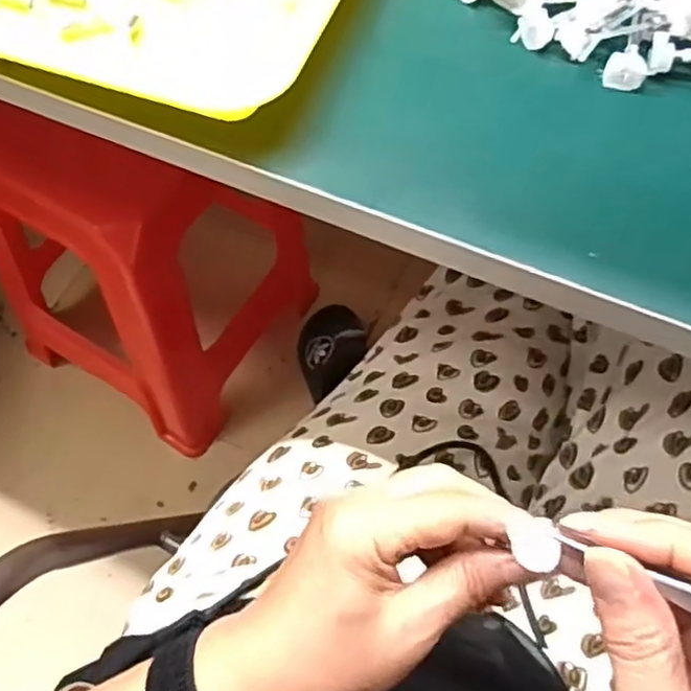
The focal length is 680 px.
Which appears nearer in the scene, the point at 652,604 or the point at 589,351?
the point at 652,604

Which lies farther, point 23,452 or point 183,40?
point 23,452

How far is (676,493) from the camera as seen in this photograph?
44.6cm

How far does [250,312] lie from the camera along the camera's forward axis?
926mm

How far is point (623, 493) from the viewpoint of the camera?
466mm

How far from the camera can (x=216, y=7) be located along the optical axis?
0.368 m

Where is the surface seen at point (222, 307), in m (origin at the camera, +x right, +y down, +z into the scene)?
(-0.164, -0.050, 0.877)

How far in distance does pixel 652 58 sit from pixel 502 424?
0.253 metres

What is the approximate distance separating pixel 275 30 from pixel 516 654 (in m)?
0.379

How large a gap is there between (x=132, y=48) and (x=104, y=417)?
0.778 m

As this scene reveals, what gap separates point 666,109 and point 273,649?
312 millimetres

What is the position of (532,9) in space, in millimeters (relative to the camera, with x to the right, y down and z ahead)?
(95, -176, 368)

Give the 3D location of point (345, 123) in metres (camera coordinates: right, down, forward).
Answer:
(-0.002, -0.114, 0.349)

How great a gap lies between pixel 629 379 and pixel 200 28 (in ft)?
1.174

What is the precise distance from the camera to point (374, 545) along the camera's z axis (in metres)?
0.261

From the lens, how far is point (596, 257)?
12.41 inches

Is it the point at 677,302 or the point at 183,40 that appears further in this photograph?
the point at 183,40

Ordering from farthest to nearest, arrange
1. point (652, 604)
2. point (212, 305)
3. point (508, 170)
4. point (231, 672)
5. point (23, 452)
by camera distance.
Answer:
point (23, 452) → point (212, 305) → point (508, 170) → point (231, 672) → point (652, 604)

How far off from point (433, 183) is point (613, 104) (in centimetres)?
10.2

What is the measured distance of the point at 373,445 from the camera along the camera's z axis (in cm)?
47.2

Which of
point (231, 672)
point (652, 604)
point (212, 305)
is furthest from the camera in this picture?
point (212, 305)

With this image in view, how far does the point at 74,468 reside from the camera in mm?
1005

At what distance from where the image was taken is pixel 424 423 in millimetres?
488
